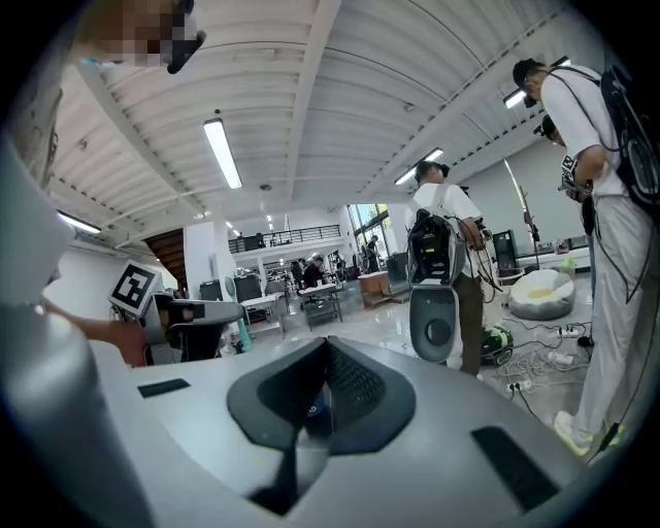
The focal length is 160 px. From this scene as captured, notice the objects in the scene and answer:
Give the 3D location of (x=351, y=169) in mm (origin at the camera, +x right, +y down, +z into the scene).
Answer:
(363, -1807, 2776)

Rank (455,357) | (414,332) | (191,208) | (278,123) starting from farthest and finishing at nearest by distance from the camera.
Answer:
(191,208)
(278,123)
(455,357)
(414,332)

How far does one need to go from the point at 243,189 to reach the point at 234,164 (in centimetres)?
113.9

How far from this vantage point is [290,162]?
2.039 metres

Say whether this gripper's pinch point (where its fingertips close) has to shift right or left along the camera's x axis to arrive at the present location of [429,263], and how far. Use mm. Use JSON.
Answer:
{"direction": "right", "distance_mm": 573}

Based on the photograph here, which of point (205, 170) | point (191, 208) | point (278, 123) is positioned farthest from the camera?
point (191, 208)

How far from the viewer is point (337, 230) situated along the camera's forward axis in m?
4.458

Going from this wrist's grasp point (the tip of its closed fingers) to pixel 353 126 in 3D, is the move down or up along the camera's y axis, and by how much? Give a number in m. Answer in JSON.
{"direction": "up", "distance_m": 1.886}

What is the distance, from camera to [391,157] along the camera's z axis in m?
2.502

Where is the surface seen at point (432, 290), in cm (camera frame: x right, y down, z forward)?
(56.8, 16.2, 78.8)

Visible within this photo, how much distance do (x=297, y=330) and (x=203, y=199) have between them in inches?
123.95

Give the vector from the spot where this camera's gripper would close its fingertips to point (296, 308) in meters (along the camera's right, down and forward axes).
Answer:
(-0.886, 1.113, 3.593)

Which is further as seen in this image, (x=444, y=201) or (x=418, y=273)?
(x=418, y=273)

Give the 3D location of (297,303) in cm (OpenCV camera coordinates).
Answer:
(-90.4, 108.3, 387.8)

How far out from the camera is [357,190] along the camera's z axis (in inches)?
145.14

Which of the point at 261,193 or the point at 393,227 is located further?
the point at 393,227

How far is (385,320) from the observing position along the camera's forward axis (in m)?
2.481

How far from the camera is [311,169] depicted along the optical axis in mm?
2537

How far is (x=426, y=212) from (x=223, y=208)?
358.8cm

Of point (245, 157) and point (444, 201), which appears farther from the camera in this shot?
point (245, 157)

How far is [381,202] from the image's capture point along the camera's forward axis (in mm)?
3890

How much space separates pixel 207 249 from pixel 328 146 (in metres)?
3.756

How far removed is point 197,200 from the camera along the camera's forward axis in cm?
232.7

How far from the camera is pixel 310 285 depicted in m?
3.203

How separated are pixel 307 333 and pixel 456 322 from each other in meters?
2.417

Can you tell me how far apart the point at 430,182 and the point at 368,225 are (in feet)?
12.166

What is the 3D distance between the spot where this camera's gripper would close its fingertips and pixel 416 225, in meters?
0.861
